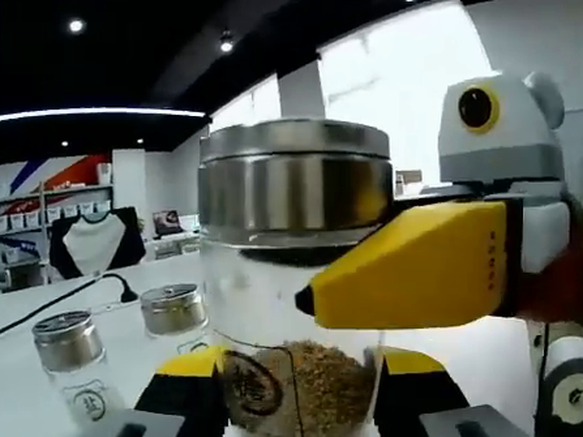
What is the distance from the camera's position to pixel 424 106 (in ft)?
6.71

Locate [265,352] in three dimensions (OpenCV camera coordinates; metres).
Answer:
(-0.008, 0.039, 0.073)

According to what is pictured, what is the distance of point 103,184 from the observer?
3997 mm

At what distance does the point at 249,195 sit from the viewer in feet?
0.23

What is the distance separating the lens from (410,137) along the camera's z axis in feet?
7.19

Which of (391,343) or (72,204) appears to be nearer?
(391,343)

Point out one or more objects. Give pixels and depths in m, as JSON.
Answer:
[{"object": "seasoning bottle", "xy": [296, 309], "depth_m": 0.070}]

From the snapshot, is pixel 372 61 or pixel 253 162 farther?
pixel 372 61

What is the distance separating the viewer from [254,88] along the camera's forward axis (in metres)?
3.42

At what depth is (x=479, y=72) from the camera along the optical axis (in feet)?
5.36

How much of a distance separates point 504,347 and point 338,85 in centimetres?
290.5

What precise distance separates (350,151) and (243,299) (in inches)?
1.99

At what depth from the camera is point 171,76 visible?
122.43 inches

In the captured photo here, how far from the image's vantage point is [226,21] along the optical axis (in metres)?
2.27

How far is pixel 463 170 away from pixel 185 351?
0.638ft

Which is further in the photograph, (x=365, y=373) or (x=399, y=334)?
(x=399, y=334)

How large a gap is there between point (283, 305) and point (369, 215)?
0.03 m

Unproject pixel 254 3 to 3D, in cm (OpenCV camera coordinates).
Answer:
(-37.8, -209.9, 204.9)
